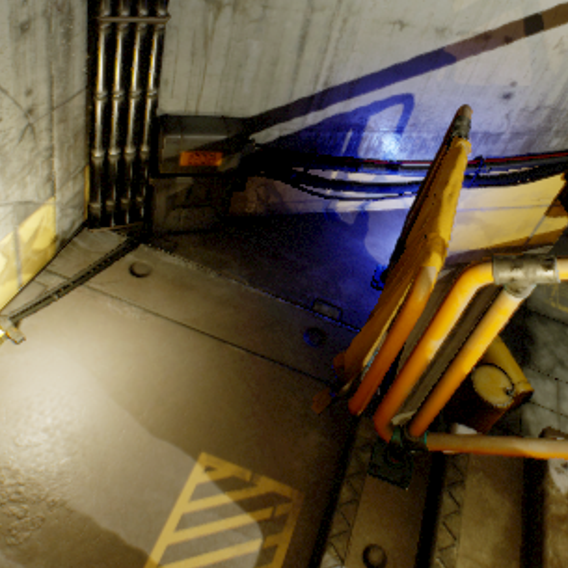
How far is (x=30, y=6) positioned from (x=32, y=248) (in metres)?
1.40

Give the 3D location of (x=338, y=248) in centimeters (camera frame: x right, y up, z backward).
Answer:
(39, 27, -417)

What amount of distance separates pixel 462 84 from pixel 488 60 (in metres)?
0.23

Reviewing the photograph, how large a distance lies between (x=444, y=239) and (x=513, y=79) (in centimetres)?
199

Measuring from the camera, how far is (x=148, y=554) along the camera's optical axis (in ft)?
9.57

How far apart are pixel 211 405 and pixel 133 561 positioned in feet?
2.39

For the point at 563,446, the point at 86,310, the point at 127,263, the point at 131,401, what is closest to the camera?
the point at 563,446

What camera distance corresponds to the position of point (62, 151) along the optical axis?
3.22 meters

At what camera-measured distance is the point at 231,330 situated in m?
3.63

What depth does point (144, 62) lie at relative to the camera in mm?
3022

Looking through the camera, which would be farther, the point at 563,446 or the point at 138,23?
the point at 138,23

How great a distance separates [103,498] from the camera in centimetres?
302

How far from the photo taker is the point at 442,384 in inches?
97.1

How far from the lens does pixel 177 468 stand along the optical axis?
3139 mm

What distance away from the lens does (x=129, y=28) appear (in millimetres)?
2850

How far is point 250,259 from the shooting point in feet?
13.0

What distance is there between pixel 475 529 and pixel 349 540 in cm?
54

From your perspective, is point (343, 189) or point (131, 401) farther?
point (343, 189)

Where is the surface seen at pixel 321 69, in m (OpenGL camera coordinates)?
(0.22, 1.26, -3.35)

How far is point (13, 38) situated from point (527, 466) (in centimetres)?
290

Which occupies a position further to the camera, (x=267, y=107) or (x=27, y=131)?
(x=267, y=107)

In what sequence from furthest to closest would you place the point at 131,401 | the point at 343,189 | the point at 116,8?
the point at 343,189 > the point at 131,401 > the point at 116,8

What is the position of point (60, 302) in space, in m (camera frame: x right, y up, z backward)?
(-1.15, -0.05, -3.55)
